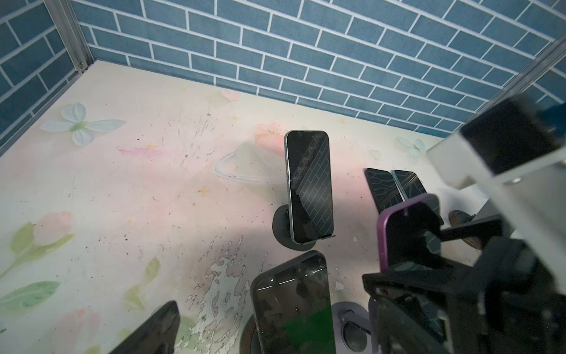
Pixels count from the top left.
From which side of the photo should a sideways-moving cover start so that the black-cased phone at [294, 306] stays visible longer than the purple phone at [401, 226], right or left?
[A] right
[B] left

A

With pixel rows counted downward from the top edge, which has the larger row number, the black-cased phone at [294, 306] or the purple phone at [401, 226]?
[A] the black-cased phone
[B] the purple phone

A

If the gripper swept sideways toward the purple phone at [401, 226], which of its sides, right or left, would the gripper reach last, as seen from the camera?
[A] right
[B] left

A

